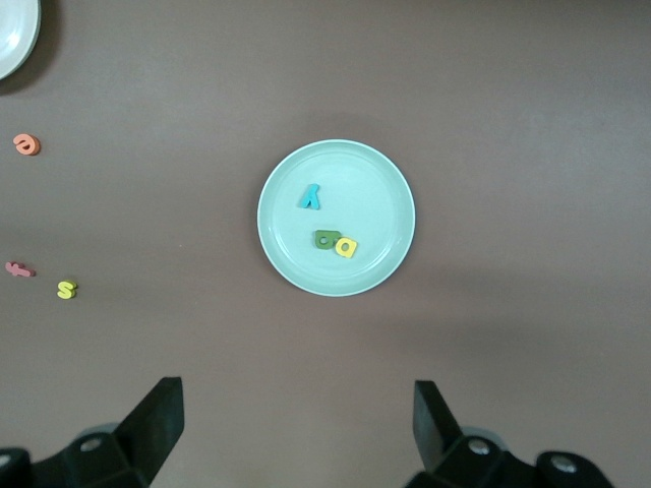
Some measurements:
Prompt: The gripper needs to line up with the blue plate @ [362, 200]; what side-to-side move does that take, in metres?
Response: Right: 0.059 m.

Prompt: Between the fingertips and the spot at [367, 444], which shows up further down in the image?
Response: The spot at [367, 444].

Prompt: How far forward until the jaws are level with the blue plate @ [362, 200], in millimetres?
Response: Around 356 mm.

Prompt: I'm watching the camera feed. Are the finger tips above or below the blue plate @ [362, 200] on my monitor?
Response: Below.

